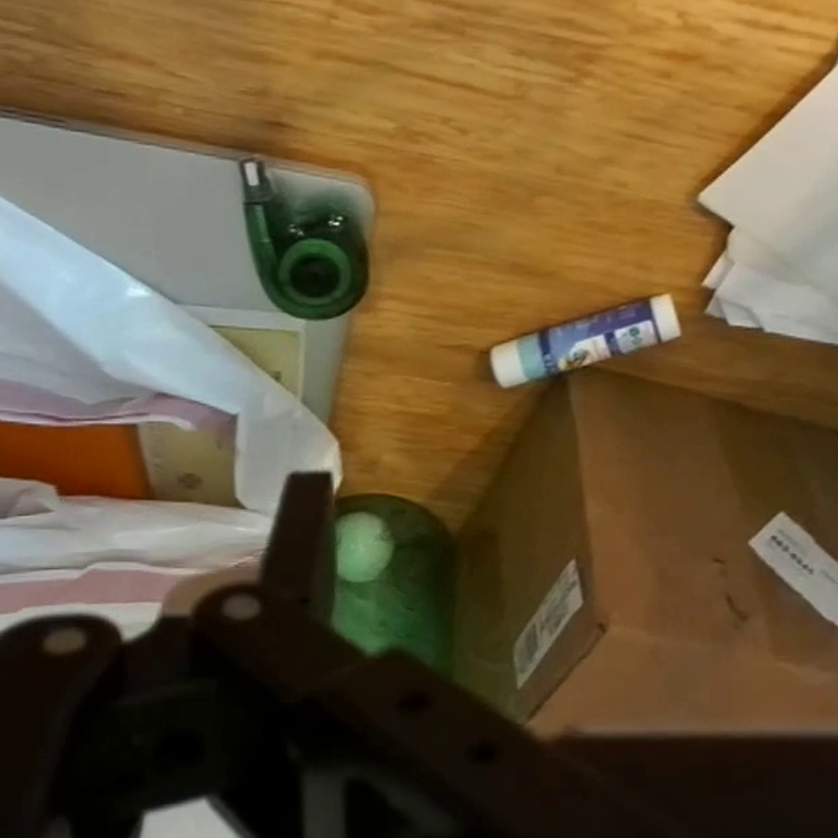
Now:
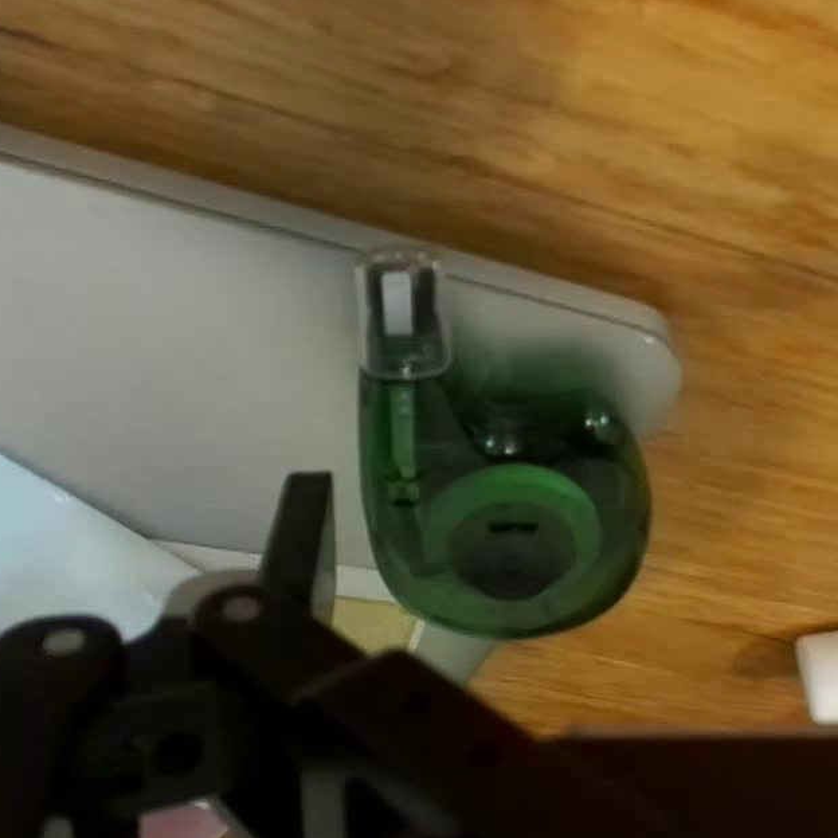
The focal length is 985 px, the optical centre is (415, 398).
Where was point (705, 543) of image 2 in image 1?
[430, 295]
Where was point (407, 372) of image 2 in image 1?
[258, 199]
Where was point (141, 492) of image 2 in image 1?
[170, 281]
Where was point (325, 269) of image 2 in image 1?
[229, 168]
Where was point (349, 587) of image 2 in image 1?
[267, 324]
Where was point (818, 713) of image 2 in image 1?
[496, 374]
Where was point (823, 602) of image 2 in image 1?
[499, 326]
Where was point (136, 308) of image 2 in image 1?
[161, 192]
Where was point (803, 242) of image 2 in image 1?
[411, 142]
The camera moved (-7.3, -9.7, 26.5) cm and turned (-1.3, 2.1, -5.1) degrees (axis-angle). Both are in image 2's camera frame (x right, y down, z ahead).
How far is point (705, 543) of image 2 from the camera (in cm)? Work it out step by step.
Match in image 1: (430, 295)
Lens distortion: small
Without the rotation = (430, 295) rotated by (1.3, -2.1, 5.1) degrees = (404, 273)
Shift in x = 404 - 705 = -301 px
Pixels from centre = 404 - 415 = -11 px
Depth = (focal length * move right - pixels from centre * move ahead) / shift = (985 * (-7.3) - (-11) * 26.5) / (-301) = (-7190.5 - (-291.5)) / (-301) = -6899 / (-301) = 22.9 cm
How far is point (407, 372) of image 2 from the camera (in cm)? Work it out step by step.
Match in image 1: (258, 199)
Lens distortion: small
Without the rotation = (258, 199) rotated by (1.3, -2.1, 5.1) degrees = (239, 159)
Shift in y = 159 - 372 = -213 px
Pixels from centre = 159 - 398 = -239 px
Depth = (focal length * move down - pixels from centre * move ahead) / shift = (985 * (-9.7) - (-239) * 26.5) / (-213) = (-9554.5 - (-6333.5)) / (-213) = -3221 / (-213) = 15.1 cm
